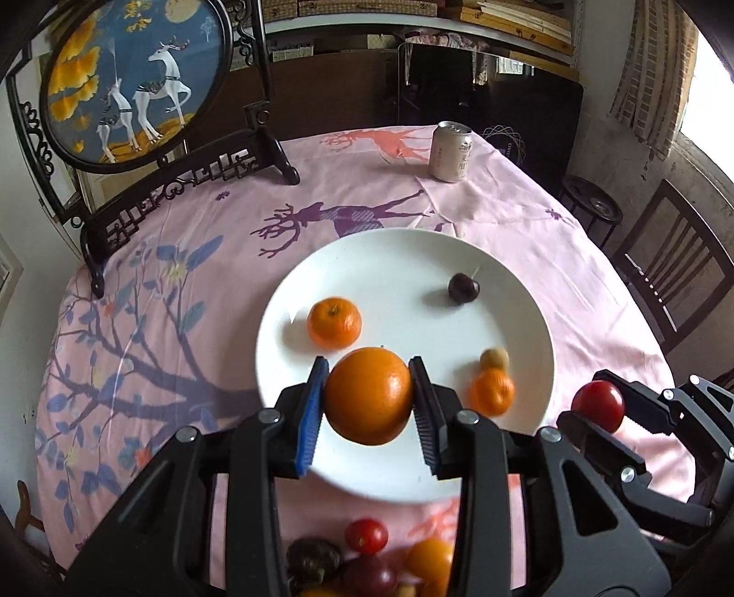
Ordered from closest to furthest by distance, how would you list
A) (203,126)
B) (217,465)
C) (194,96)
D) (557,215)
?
1. (217,465)
2. (194,96)
3. (557,215)
4. (203,126)

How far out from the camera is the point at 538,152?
3.797ft

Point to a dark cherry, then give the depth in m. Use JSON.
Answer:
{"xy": [464, 288], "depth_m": 0.255}

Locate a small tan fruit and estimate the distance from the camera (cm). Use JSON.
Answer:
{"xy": [494, 357], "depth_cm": 20.9}

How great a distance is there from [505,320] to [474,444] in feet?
0.700

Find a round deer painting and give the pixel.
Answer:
(133, 78)

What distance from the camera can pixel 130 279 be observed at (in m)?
0.301

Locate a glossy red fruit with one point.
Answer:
(597, 407)

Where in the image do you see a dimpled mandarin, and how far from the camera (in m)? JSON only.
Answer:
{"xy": [334, 322], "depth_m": 0.221}

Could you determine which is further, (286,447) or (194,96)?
(194,96)

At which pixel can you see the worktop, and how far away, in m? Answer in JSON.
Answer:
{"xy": [193, 257], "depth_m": 0.316}

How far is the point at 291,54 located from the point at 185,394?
3.787 feet

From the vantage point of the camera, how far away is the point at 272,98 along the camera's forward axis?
35.8cm

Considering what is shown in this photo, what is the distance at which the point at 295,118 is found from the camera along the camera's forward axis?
0.914 meters

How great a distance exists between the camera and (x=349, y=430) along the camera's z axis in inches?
3.70

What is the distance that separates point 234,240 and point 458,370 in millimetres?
301

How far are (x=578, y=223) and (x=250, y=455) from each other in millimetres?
497

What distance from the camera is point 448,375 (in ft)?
0.746

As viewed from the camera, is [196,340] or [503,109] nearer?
[196,340]

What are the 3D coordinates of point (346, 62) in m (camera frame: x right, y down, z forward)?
(-0.074, -0.838, 0.785)

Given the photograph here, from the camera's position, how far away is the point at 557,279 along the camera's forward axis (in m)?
0.291

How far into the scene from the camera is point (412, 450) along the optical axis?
189 mm

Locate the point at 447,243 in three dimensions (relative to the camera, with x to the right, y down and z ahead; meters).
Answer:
(0.086, -0.051, 0.290)
